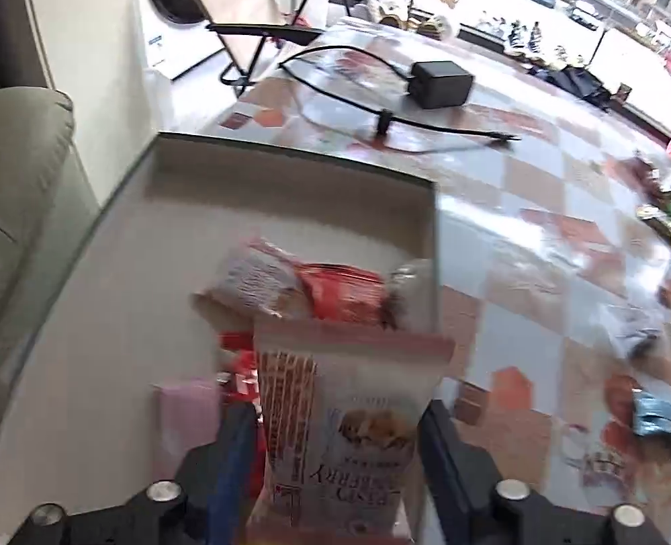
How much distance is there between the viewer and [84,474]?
0.17 metres

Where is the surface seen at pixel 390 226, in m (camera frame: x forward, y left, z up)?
(0.278, -0.037, 0.031)

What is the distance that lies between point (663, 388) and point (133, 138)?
4.016 feet

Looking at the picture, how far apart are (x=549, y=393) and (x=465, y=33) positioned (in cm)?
174.0

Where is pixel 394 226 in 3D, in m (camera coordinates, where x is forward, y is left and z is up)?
(0.278, -0.040, 0.031)

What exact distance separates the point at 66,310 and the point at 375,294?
18.7 centimetres

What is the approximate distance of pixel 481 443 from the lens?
0.665ft

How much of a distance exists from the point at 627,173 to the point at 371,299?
1.297 feet

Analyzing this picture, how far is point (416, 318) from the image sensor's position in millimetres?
202

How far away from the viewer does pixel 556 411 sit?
0.22 m

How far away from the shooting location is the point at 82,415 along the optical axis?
18.3cm

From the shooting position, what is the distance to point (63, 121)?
0.50 m

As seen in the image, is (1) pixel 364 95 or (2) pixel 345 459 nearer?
(2) pixel 345 459

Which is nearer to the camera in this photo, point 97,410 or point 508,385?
point 97,410

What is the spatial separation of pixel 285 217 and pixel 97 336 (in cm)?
14.4

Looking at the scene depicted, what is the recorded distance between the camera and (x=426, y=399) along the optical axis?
10.3cm

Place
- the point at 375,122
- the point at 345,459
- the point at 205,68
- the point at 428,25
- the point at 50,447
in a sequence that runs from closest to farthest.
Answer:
the point at 345,459
the point at 50,447
the point at 375,122
the point at 428,25
the point at 205,68

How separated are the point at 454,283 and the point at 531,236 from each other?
90 millimetres

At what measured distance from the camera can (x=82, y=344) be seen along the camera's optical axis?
20.7 centimetres

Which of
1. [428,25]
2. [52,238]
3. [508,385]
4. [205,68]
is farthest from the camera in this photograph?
[205,68]

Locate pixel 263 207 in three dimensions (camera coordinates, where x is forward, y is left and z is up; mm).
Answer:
(281, 50, 45)

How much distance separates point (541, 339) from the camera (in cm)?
24.5

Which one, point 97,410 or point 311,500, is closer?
point 311,500
